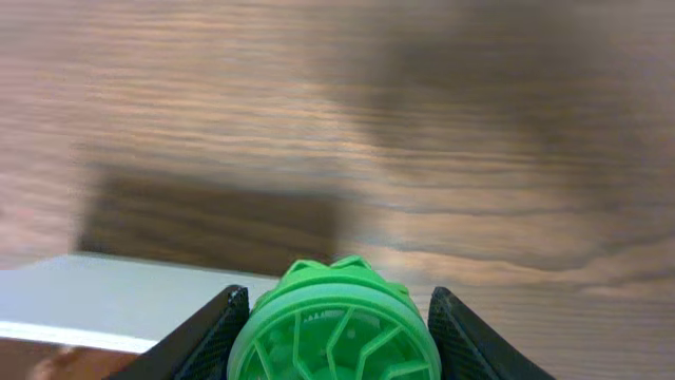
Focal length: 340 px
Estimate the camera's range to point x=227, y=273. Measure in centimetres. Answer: 23.3 centimetres
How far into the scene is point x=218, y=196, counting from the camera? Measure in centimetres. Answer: 23.3 centimetres
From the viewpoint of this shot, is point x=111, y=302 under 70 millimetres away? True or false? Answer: false
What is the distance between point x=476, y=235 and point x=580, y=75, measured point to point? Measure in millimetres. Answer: 125 millimetres
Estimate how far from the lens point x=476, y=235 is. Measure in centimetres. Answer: 22.7 centimetres
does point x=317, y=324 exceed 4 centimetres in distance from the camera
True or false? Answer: true
